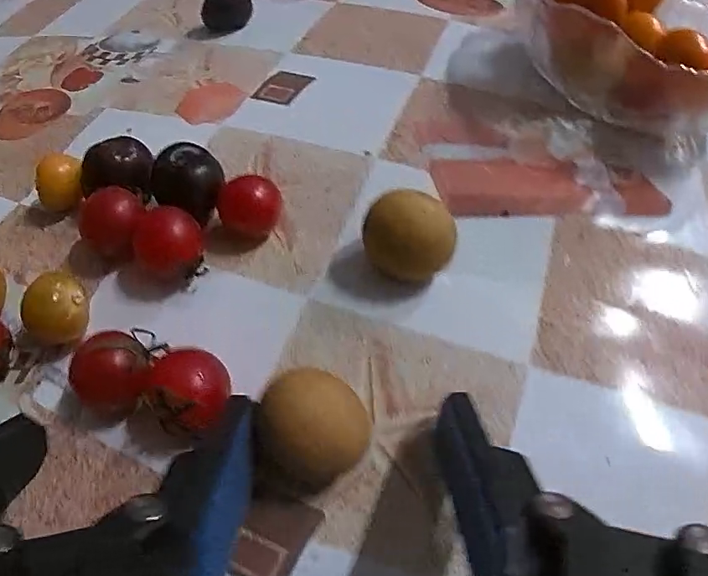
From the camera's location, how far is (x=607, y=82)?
0.564 feet

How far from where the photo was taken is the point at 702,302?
14.6cm

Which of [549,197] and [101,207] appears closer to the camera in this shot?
[101,207]

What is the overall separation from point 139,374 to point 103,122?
0.138m

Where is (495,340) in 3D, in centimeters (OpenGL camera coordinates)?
(4.0, -1.5, -14.1)

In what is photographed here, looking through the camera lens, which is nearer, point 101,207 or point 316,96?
point 101,207

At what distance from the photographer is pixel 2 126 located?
8.21 inches

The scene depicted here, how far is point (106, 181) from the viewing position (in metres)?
0.158

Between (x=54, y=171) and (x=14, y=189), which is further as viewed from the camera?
(x=14, y=189)

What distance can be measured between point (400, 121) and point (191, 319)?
11.2 centimetres

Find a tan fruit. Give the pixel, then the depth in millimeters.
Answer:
(312, 427), 107 millimeters

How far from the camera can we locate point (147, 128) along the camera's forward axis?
199 mm

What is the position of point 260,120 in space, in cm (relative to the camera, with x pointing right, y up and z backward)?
(-3.8, 6.7, -19.8)

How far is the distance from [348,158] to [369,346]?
7.7cm

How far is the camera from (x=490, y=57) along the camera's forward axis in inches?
8.92

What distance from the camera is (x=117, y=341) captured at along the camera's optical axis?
123 millimetres

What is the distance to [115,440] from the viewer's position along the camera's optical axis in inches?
4.91

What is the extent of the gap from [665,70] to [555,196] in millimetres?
65
